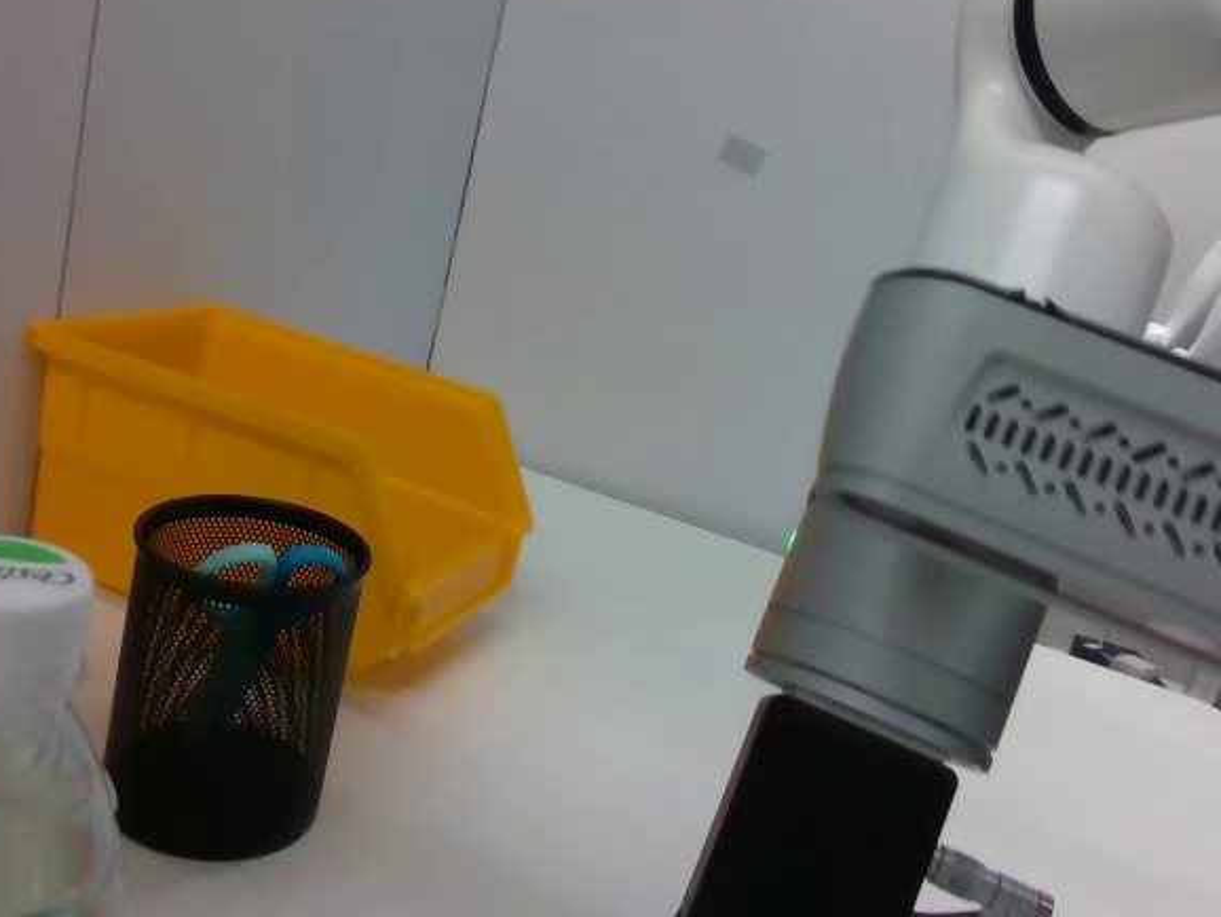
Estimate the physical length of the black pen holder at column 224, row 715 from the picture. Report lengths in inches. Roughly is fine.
Approximately 5 inches.
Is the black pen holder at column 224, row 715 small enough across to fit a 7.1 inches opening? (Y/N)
Y.
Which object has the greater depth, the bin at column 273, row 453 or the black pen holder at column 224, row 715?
The bin.
